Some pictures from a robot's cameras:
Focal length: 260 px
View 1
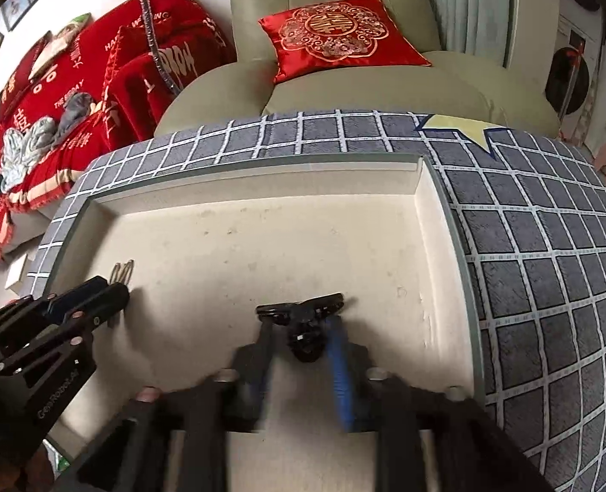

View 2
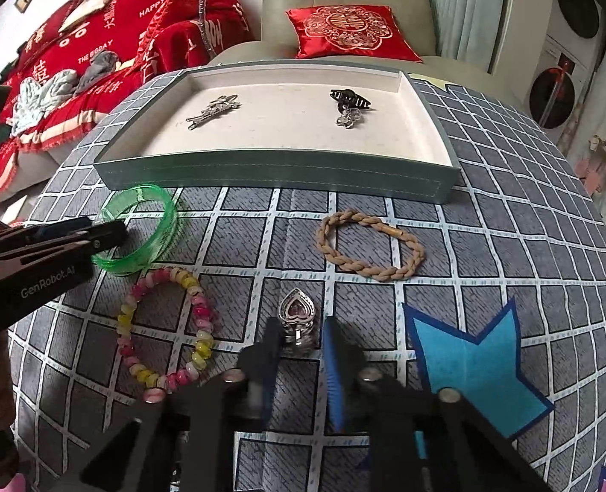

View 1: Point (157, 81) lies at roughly 55 centimeters from the camera.
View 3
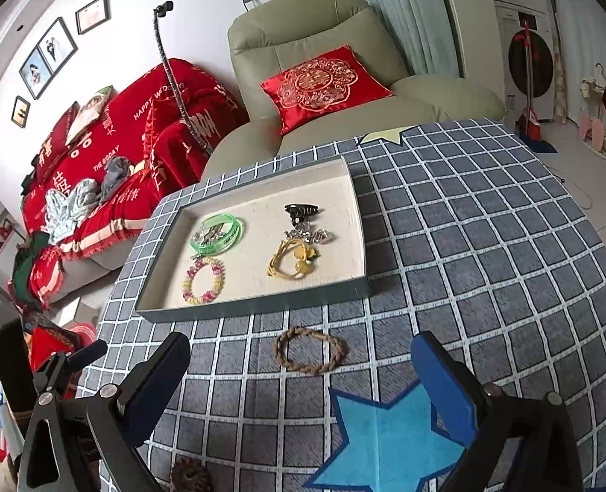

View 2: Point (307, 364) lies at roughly 12 centimeters from the camera.
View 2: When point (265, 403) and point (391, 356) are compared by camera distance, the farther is point (391, 356).
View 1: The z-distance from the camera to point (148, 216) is 20 centimeters.
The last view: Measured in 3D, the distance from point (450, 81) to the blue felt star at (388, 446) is 100 centimeters.
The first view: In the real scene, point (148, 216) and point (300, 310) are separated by 16 centimeters, point to point.
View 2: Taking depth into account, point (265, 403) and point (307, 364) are 5 centimeters apart.
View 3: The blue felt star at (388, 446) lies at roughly 14 centimeters from the camera.
